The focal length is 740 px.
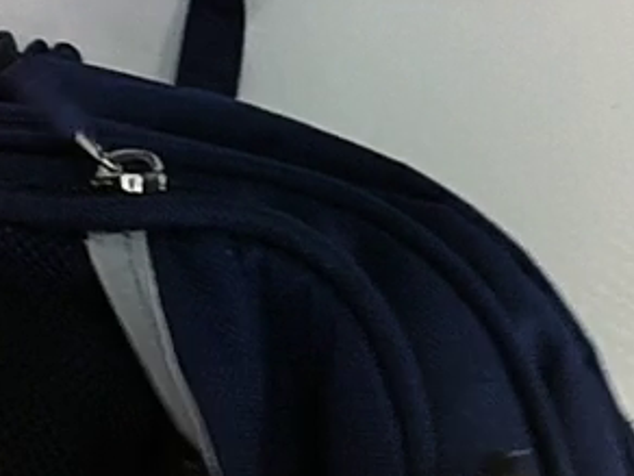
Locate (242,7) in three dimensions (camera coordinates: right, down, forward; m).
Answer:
(-0.029, -0.088, 0.273)

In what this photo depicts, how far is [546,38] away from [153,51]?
6.01 inches

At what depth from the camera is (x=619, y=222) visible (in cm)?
25.1

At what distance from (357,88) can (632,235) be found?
0.115 meters

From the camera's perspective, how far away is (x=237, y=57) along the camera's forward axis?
26.7 centimetres

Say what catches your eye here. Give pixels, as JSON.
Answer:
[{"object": "bag", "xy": [331, 322]}]

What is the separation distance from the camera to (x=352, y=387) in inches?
4.92

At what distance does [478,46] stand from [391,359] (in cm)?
17.8

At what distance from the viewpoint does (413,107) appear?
10.40 inches

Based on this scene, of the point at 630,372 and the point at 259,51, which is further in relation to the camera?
the point at 259,51

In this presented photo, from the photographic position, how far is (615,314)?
0.243 meters

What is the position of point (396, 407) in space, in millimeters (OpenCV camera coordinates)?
(13, 29, 122)

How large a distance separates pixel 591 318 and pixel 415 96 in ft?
0.334

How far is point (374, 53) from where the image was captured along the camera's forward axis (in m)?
0.270

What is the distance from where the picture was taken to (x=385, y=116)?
10.36 inches

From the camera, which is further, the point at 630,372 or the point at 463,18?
the point at 463,18

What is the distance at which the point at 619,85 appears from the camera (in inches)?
10.39
